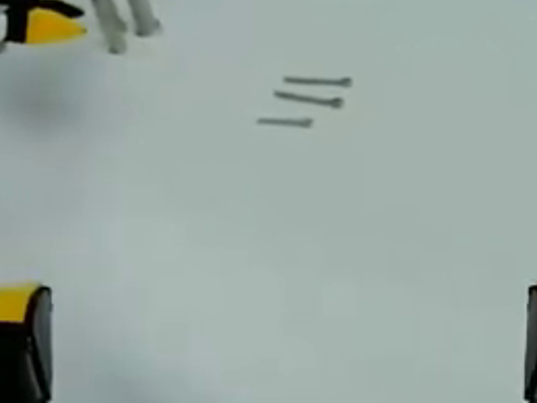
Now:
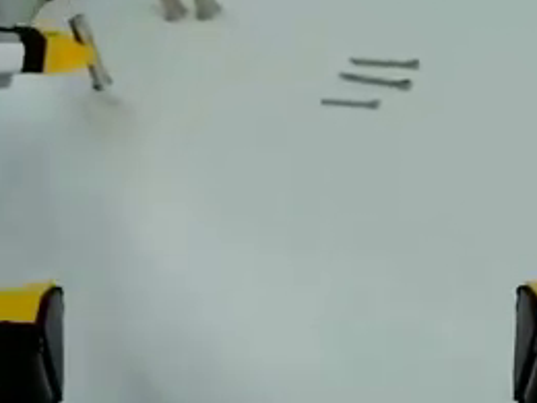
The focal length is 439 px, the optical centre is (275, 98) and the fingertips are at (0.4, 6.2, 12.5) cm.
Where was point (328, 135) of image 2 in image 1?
[266, 153]
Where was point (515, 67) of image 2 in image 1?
[446, 81]
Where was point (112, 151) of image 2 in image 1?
[58, 169]
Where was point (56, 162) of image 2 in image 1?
[5, 177]
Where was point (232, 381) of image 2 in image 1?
[198, 384]
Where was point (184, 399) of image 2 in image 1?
[158, 402]
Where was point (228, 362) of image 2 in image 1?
[192, 368]
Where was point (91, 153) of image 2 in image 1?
[37, 167]
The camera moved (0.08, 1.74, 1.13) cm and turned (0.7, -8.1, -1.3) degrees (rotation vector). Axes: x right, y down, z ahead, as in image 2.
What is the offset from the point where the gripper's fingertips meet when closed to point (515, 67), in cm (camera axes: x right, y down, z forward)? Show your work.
In image 1: (446, 81)
Lens distortion: too large to triangulate
Estimated depth ≈ 27.8 cm
Right of the camera ≈ 17.0 cm
Down from the camera ≈ -2.2 cm
From the fingertips = (right, down, depth) − fingertips = (17.0, -2.2, 27.8) − (0.4, 6.2, 12.5) = (16.6, -8.4, 15.3) cm
Between the fingers? no
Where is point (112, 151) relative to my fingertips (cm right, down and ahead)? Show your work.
In image 1: (58, 169)
Lens distortion: too large to triangulate
Estimated depth ≈ 30.7 cm
Right of the camera ≈ -12.1 cm
Down from the camera ≈ 4.0 cm
From the fingertips = (right, down, depth) − fingertips = (-12.1, 4.0, 30.7) − (0.4, 6.2, 12.5) = (-12.5, -2.2, 18.2) cm
Between the fingers? no
